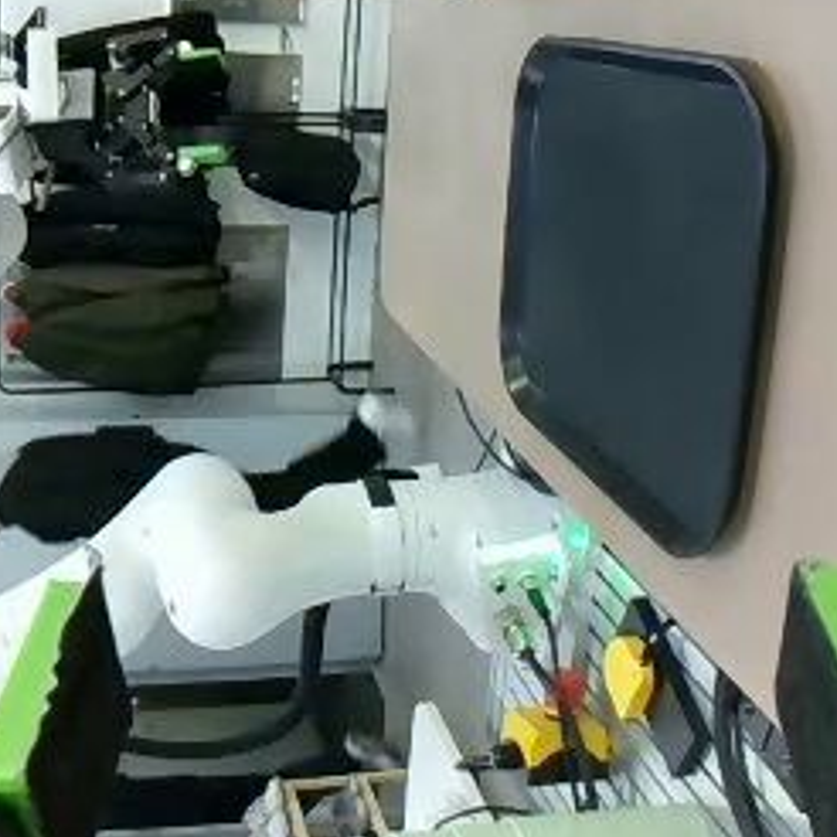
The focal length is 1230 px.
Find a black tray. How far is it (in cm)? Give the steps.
Position in the image: (641, 148)
Edges: (618, 500), (655, 53)
Apparent span = √((655 - 618)² + (500 - 53)²) = 449 px
Actual span ≈ 26.3 cm
Depth = focal length × actual span / apparent span = 1230 × 26.3 / 449 = 72.0 cm
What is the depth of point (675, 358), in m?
0.669
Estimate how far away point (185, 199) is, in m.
4.234
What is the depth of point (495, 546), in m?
1.138
